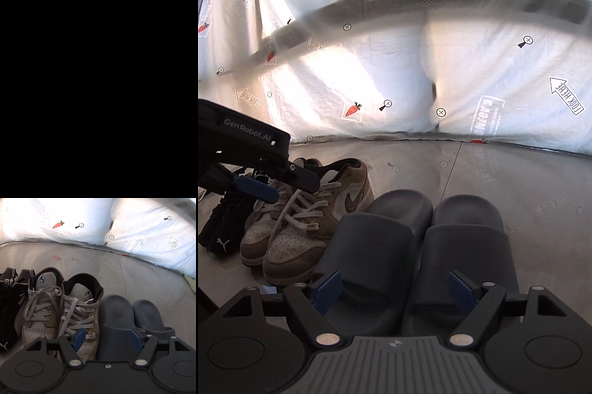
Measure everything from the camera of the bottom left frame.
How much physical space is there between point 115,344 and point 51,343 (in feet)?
0.481

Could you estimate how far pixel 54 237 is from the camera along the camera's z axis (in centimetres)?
58.6

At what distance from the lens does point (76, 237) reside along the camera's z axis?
60.5 cm

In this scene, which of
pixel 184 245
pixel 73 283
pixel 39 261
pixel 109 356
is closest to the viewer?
pixel 109 356

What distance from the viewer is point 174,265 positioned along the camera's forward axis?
26.12 inches

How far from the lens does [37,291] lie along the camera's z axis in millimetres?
215

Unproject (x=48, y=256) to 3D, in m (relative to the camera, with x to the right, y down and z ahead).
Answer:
(-0.248, -0.199, 0.496)

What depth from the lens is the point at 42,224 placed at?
20.53 inches

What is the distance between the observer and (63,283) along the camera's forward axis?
0.237 meters

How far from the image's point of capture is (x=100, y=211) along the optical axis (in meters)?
0.477

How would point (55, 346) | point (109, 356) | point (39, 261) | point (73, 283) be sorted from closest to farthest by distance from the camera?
point (55, 346), point (109, 356), point (73, 283), point (39, 261)

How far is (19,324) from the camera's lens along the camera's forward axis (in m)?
0.214

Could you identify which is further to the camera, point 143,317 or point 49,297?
point 143,317

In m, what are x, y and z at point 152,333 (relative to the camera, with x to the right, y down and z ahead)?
(0.125, 0.086, 0.226)

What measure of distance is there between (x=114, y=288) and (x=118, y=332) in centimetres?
22.8

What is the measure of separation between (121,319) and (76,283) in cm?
14.9

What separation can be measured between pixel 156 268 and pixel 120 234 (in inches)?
12.70

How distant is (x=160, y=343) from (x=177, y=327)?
0.361 m

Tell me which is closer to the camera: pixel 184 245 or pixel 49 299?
pixel 49 299

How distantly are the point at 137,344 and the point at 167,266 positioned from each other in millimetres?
785

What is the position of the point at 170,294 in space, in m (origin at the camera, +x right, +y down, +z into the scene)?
(0.358, -0.015, 0.476)

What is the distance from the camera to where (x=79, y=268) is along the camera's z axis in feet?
1.515

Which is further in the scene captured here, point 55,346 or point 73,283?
point 73,283
